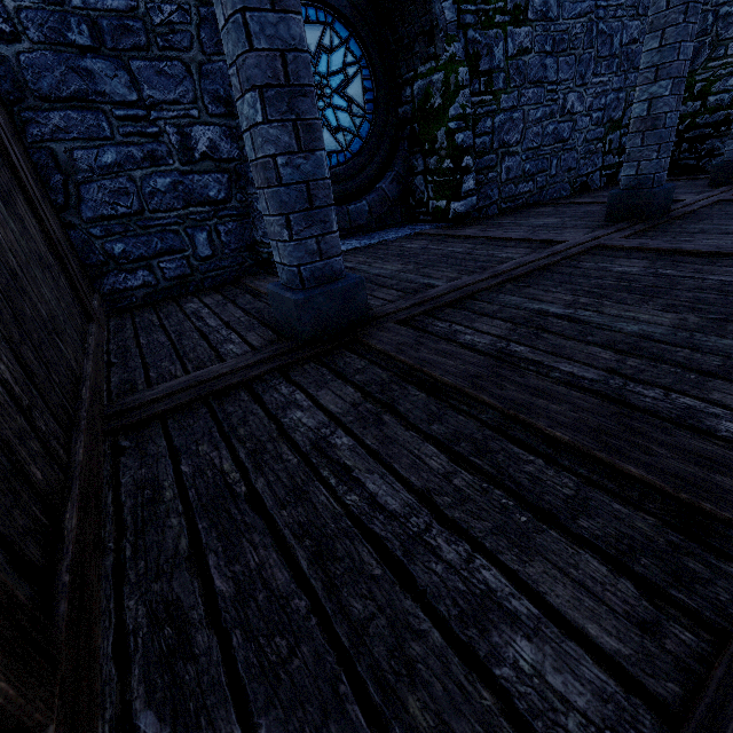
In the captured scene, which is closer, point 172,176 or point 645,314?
point 645,314

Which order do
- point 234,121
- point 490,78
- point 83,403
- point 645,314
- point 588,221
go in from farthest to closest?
point 490,78, point 588,221, point 234,121, point 645,314, point 83,403

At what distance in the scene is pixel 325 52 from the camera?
5.54 meters

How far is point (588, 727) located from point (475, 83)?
742 cm

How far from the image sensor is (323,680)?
2.71ft

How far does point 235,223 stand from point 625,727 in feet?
16.6

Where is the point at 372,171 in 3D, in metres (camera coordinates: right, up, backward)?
(0.11, 3.43, -6.43)

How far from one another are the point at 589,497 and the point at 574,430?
30 centimetres

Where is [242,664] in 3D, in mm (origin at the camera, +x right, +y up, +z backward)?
(-297, -712, -875)

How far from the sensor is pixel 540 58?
6387mm

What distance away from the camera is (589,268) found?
3232 millimetres

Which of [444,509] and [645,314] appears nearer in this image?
[444,509]

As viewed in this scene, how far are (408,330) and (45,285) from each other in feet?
6.70

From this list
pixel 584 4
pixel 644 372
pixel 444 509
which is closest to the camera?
pixel 444 509

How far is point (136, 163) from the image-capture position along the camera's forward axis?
386 centimetres

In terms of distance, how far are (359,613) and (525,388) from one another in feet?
3.84

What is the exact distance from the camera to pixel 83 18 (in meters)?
3.33

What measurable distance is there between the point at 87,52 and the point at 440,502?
4.93 meters

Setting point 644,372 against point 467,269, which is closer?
point 644,372

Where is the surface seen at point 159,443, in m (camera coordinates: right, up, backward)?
(-0.98, -0.37, -1.74)

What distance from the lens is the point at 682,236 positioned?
3785 millimetres

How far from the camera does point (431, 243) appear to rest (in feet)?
17.0

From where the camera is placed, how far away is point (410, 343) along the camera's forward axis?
228 centimetres
